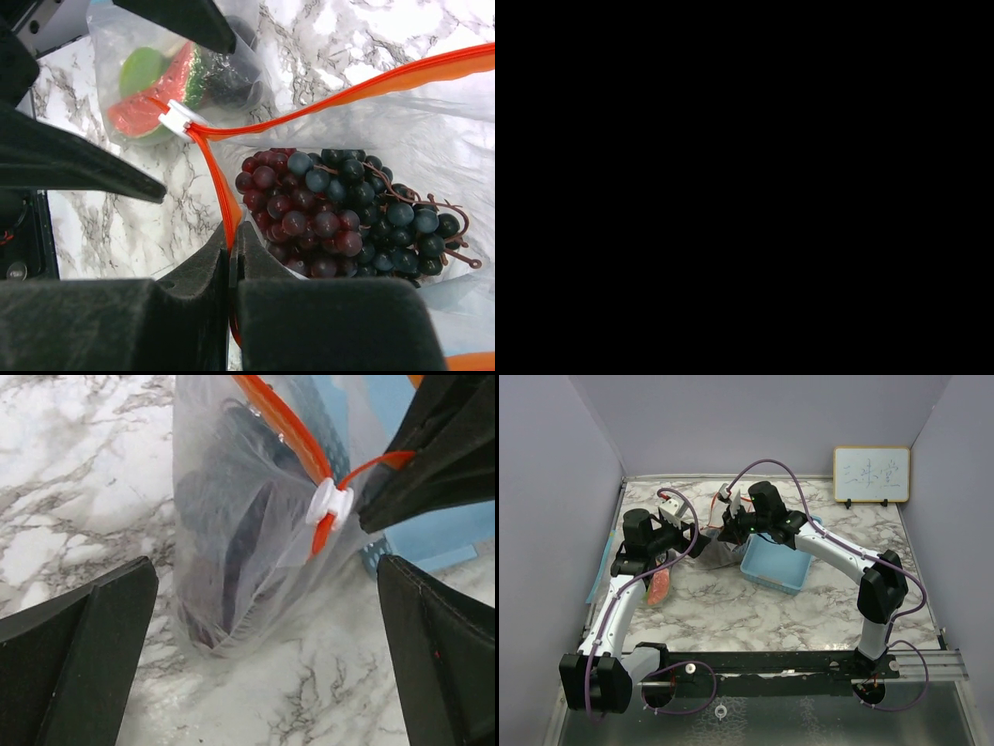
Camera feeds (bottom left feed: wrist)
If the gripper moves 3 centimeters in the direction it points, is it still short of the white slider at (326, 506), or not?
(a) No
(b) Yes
a
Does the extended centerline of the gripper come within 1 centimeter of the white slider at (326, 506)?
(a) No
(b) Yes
a
